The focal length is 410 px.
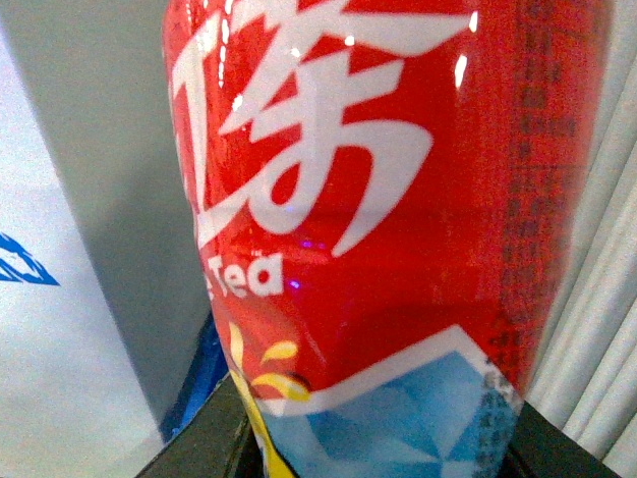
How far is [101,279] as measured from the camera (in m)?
0.322

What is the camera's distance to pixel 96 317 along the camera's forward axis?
34.4 cm

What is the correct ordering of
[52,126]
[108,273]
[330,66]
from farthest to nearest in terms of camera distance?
[108,273] → [52,126] → [330,66]

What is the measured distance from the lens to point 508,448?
6.6cm

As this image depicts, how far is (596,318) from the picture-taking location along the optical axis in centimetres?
39.2

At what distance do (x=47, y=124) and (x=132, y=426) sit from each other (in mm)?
330

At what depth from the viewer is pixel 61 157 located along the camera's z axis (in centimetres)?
26.5

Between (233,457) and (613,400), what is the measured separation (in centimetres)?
45.0

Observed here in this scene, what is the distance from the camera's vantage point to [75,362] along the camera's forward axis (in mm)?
379

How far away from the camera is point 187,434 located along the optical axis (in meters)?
0.066

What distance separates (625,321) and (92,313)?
1.542 ft

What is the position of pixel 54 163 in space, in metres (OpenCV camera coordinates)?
(-0.171, -0.049, 0.260)

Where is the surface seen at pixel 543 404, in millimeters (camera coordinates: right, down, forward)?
(272, 199, 482)

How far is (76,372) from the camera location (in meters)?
0.388

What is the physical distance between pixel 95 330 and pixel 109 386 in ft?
0.263

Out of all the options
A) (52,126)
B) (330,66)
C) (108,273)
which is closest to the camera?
(330,66)

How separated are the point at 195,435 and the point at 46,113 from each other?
25.9 cm

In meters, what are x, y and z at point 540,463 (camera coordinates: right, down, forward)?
(0.035, 0.035, 0.062)

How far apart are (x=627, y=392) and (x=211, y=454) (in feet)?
1.445

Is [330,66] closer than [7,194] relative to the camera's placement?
Yes

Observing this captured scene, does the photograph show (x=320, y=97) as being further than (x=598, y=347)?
No

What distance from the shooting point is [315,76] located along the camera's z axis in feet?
0.183

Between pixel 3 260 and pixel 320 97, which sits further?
pixel 3 260
